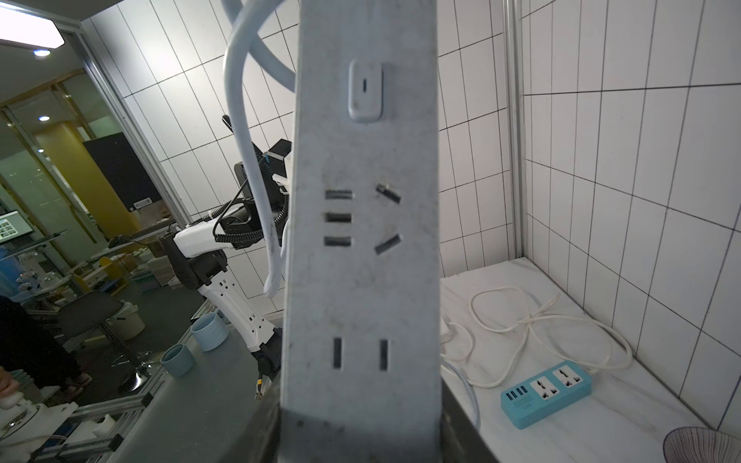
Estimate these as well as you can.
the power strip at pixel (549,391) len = 17.0 centimetres.
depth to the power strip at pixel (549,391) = 47.6 centimetres.
